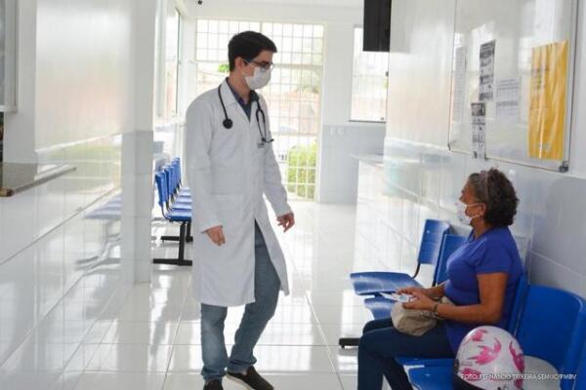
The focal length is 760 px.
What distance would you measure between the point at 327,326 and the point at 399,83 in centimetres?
168

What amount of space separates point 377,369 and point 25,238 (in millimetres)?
1332

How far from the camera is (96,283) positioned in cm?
412

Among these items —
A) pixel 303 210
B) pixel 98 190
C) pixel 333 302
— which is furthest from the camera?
pixel 303 210

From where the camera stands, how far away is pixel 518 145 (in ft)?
9.24

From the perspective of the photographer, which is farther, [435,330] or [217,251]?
[217,251]

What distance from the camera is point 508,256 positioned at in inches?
98.8

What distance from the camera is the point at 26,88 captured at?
9.21 ft

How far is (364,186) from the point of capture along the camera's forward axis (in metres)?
7.10

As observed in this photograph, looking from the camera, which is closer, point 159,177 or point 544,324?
point 544,324

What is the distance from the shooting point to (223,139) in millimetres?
3250

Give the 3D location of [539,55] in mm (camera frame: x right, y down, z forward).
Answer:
(859, -488, 2637)

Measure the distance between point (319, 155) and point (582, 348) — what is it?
9.98 m

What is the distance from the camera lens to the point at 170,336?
14.3ft

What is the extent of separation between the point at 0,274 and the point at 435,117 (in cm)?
251

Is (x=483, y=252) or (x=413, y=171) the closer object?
(x=483, y=252)

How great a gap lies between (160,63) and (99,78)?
335cm

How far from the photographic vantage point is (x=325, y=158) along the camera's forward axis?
1188 centimetres

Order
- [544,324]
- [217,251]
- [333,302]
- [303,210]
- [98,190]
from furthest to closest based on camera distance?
[303,210] > [333,302] > [98,190] > [217,251] > [544,324]

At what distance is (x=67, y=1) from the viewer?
3.32 metres

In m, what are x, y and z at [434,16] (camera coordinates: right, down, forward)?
(0.78, -0.99, 4.19)

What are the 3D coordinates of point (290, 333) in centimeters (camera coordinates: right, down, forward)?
(-1, 83, 450)

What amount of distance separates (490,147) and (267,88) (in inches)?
370
